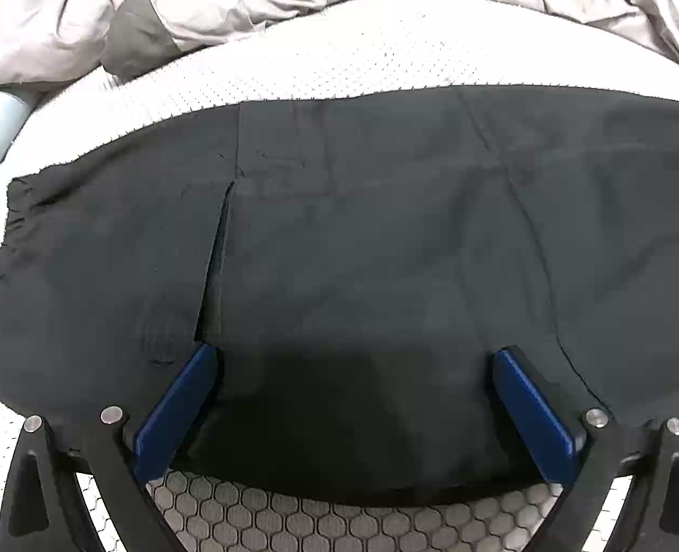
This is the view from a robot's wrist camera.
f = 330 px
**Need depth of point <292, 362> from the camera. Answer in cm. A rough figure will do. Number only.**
14

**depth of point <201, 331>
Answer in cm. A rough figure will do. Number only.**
15

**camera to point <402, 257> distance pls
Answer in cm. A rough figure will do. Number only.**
16

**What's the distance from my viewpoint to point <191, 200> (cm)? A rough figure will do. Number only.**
19

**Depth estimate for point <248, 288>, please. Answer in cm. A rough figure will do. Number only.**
16

